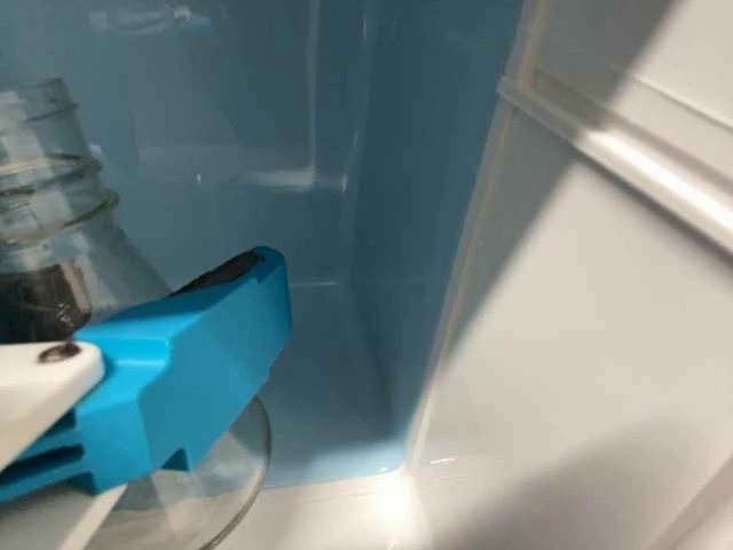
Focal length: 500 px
Q: depth of point (131, 150)
Tell me briefly.
A: 20.9 centimetres or so.
Q: Estimate the distance between the camera and point (152, 81). Tell me briefly.
A: Point (152, 81) sits about 19.8 centimetres away.
Q: What is the distance between the camera and point (260, 173)? Tell me briefly.
A: Estimated at 22.5 centimetres.
